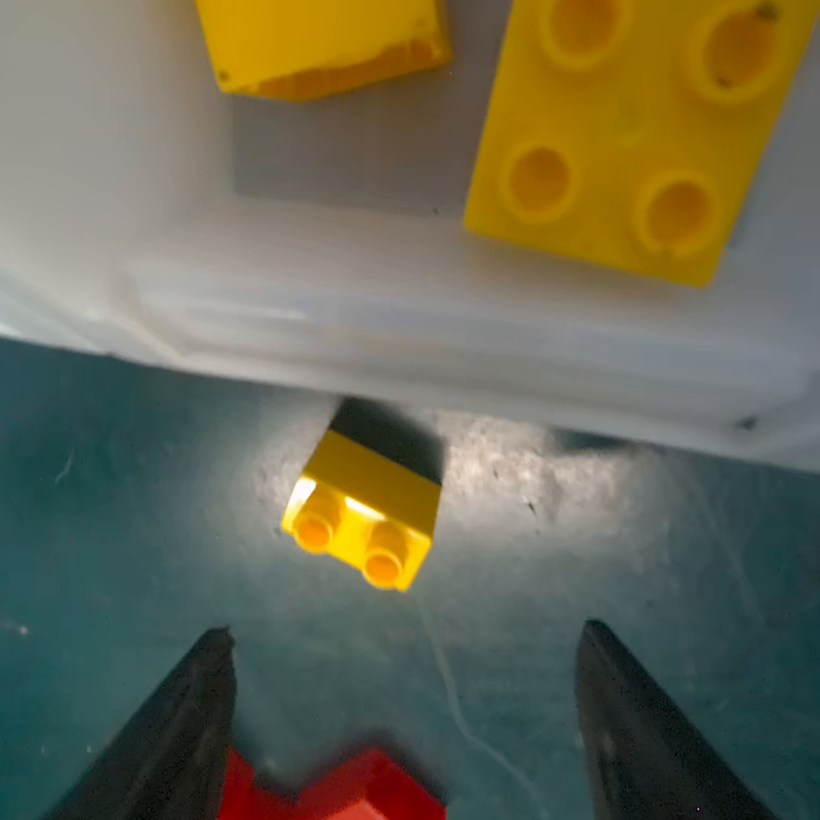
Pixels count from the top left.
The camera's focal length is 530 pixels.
If the robot finishes with the yellow brick seen at (651,55) and moves on to the red lego seen at (365,815), is its sideways motion in the image to the right or left? left
To increase the gap between the red lego seen at (365,815) and the yellow brick seen at (651,55) by moving only the red lego seen at (365,815), do I sweep it left or right in the image? left
After exchanging the positions of the red lego seen at (365,815) and the yellow brick seen at (651,55), would the camera see the yellow brick seen at (651,55) as the nearer of the two? no
In a re-render with exponential distance fog, which would show stronger contrast, the red lego seen at (365,815) or the yellow brick seen at (651,55)? the yellow brick
